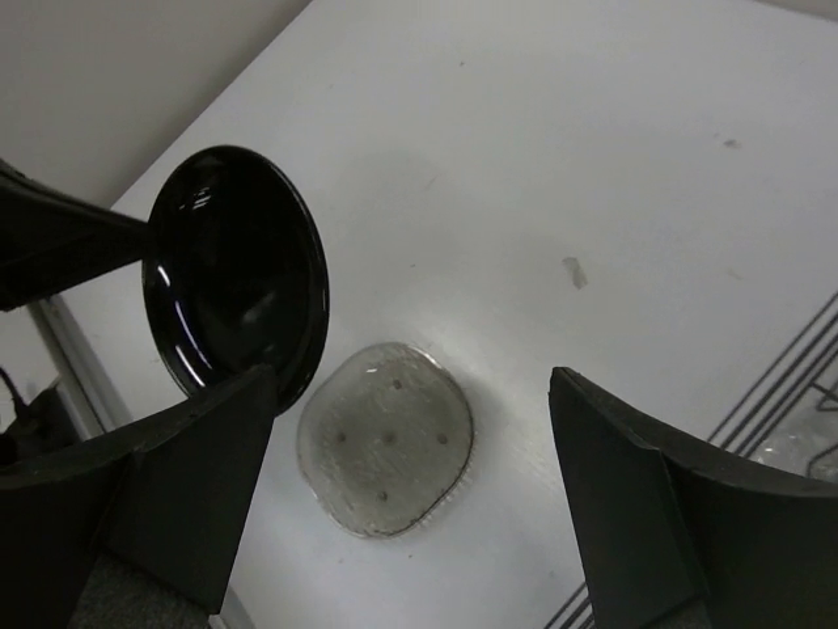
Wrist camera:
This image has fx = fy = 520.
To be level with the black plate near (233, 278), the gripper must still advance 120 mm.
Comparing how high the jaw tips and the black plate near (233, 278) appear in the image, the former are lower.
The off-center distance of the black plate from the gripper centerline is 107 mm to the left.
